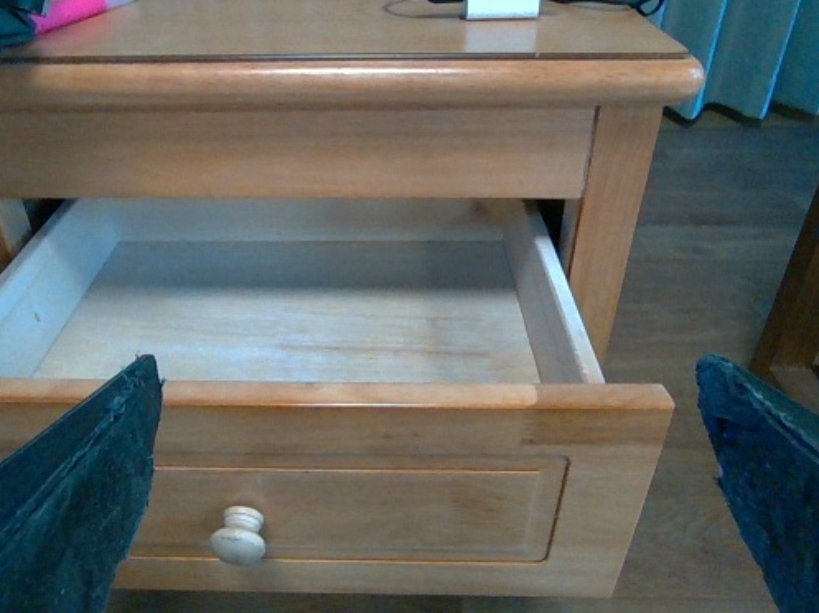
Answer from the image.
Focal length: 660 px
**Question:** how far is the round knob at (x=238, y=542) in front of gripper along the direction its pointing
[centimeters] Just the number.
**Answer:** 10

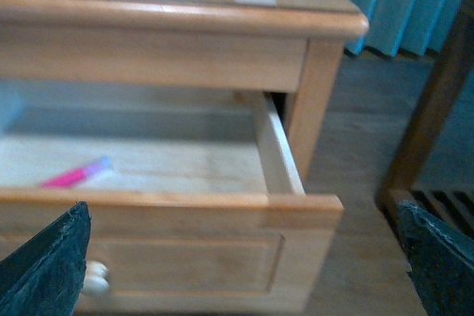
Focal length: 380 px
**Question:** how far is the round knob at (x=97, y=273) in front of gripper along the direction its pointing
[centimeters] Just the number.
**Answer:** 12

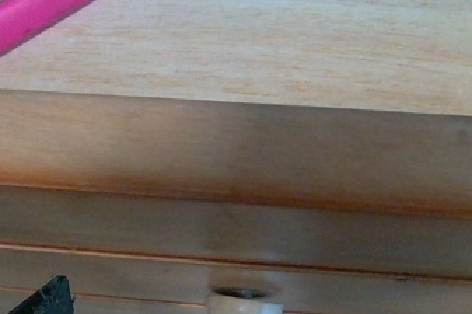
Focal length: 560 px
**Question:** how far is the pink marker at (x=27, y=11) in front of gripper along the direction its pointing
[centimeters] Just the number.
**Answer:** 12

